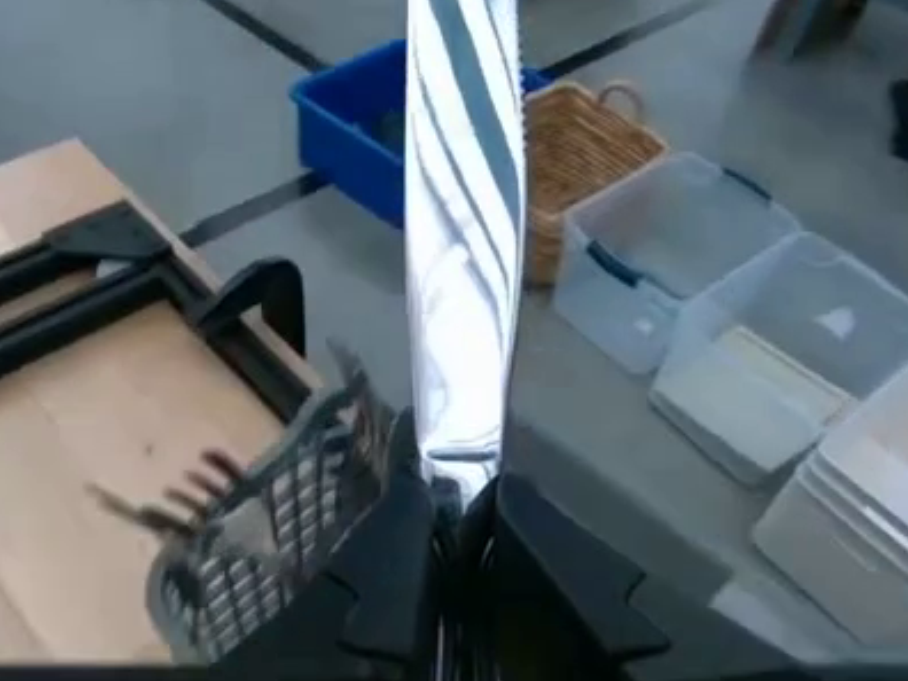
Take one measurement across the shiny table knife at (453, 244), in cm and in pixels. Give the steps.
True span ≈ 1.8 cm
Edge pixels: (406, 244), (523, 244)
Apparent span = 523 - 406 = 117 px
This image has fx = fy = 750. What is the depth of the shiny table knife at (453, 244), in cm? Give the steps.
Distance from the camera = focal length * true span / apparent span = 750 * 1.8 / 117 = 11.5 cm
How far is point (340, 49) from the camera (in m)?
2.33
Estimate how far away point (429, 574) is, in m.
0.08
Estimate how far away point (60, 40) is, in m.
2.26
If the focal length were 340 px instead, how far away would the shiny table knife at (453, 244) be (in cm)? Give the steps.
Distance from the camera = focal length * true span / apparent span = 340 * 1.8 / 117 = 5.2 cm
